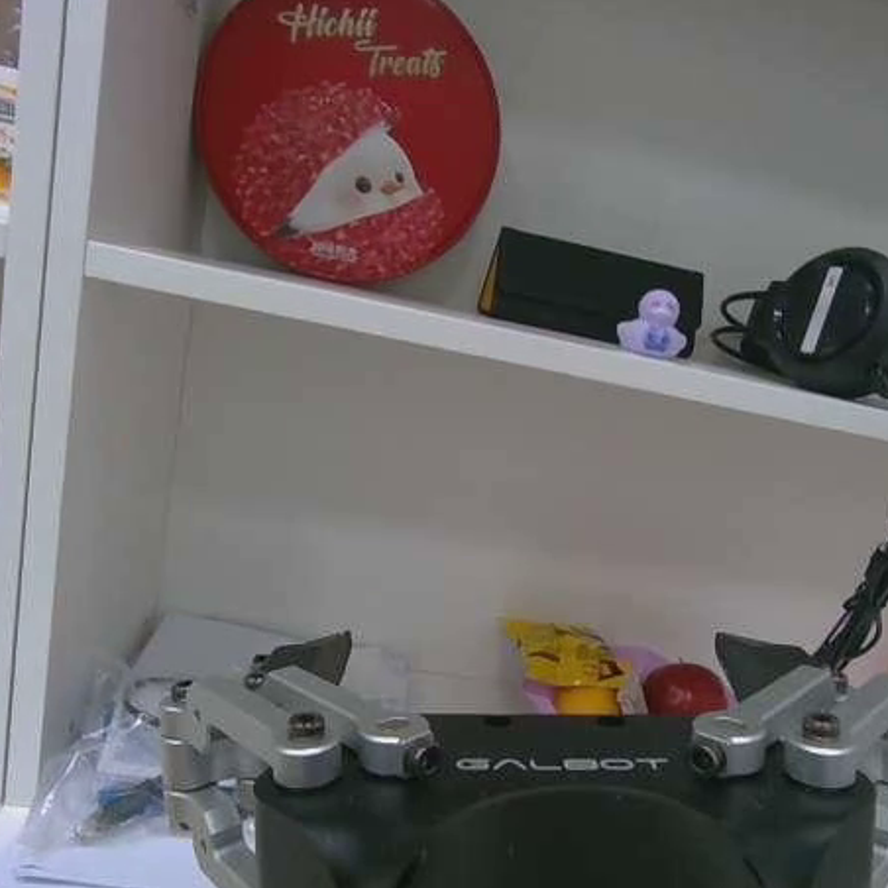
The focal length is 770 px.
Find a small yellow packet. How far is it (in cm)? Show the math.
Pixel: (566, 657)
Edge pixels: (519, 651), (625, 664)
Size in pixels = sqrt((625 - 519)^2 + (664 - 651)^2) = 107 px
Real size: about 9.4 cm
Distance = focal length * real size / size in pixels = 770 * 9.4 / 107 = 67.6 cm
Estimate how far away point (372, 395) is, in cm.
67.4
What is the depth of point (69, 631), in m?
0.48
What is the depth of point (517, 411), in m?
0.69
